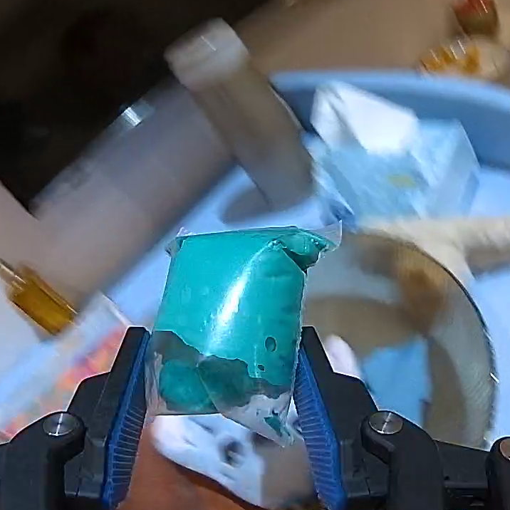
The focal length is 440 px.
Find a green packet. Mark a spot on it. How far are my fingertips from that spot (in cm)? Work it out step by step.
Where the fingertips would meet: at (219, 348), depth ≈ 12.9 cm
Green packet: at (229, 321), depth ≈ 10.7 cm
Forward = object depth - fingertip depth = 10.7 - 12.9 = -2.2 cm
Right of the fingertips ≈ 0.2 cm
Down from the fingertips ≈ -1.3 cm
Total distance = sqrt(forward^2 + right^2 + down^2) = sqrt((-2.2)^2 + 0.2^2 + (-1.3)^2) = 2.6 cm
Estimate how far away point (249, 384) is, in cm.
10.0
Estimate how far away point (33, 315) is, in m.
0.541
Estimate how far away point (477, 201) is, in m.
0.335
